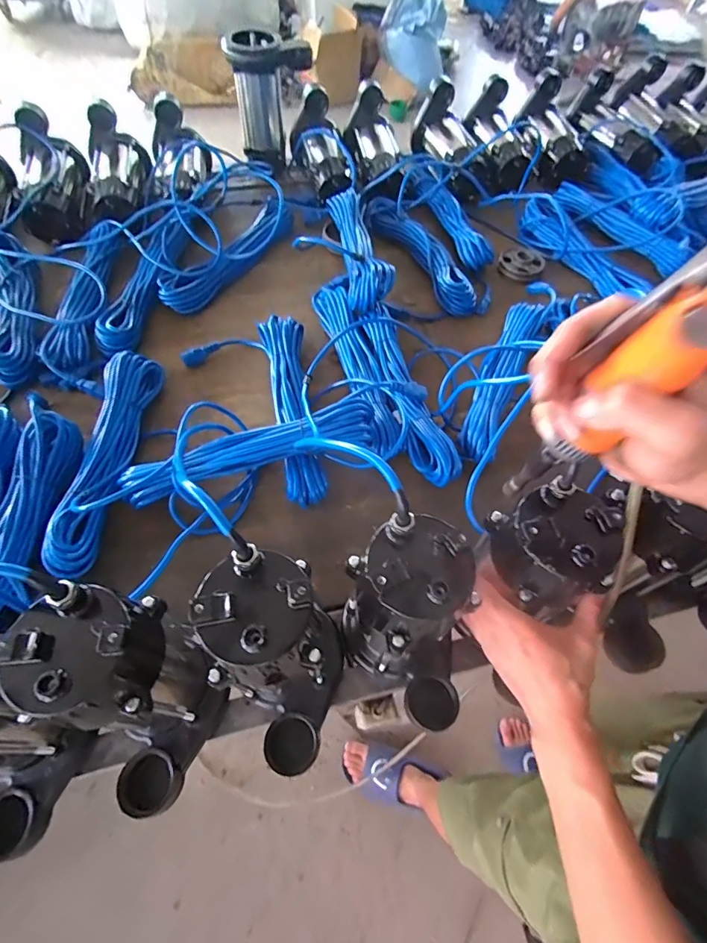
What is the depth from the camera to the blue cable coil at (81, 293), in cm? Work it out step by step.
Opposite edges: (103, 221), (63, 385)
Actual size parallel to the image plane ≈ 29.3 cm
Apparent size = √((103 - 63)² + (385 - 221)²) = 169 px
Focal length ≈ 440 px
Depth = focal length × actual size / apparent size = 440 × 29.3 / 169 = 76.3 cm
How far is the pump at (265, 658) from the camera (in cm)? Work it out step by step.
Opposite edges: (222, 560), (314, 763)
Actual size parallel to the image plane ≈ 19.4 cm
Apparent size = √((314 - 222)² + (763 - 560)²) = 223 px
Depth = focal length × actual size / apparent size = 440 × 19.4 / 223 = 38.3 cm
